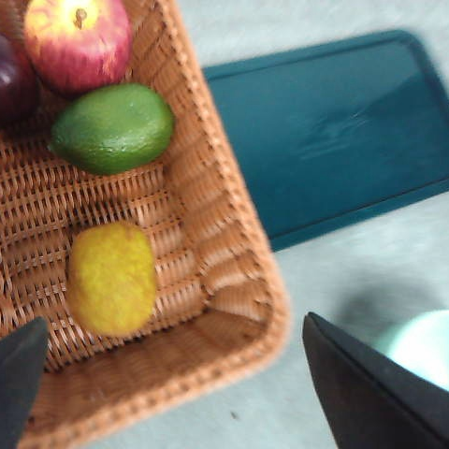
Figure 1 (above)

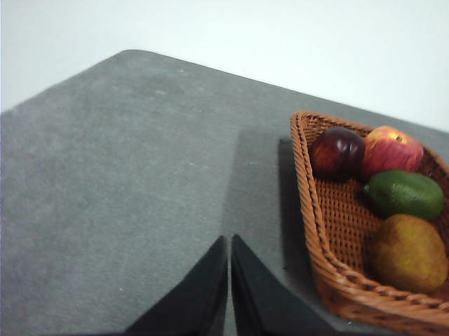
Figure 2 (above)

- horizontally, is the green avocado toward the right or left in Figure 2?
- right
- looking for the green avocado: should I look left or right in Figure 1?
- left
